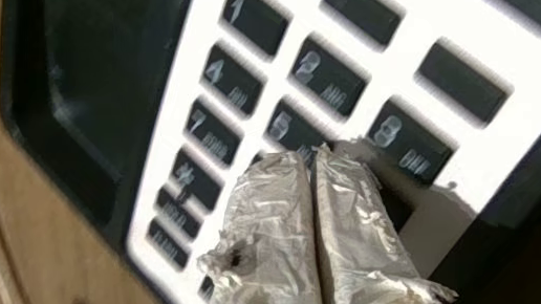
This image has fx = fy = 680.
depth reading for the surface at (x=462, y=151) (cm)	11.4
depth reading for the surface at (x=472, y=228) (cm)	11.6
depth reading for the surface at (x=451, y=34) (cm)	11.0
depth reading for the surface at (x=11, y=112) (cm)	22.3
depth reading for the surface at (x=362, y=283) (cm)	9.0
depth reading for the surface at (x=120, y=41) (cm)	16.5
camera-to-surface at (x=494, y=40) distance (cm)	10.6
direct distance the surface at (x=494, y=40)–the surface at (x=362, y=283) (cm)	4.4
